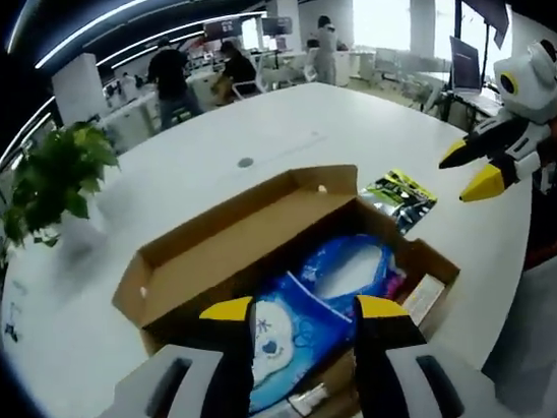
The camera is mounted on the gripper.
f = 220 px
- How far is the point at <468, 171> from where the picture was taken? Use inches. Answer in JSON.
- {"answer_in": 14.6}
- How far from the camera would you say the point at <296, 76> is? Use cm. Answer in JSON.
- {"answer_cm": 269.4}
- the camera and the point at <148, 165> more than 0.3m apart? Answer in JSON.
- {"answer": true}
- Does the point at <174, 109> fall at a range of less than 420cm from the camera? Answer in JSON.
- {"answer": true}
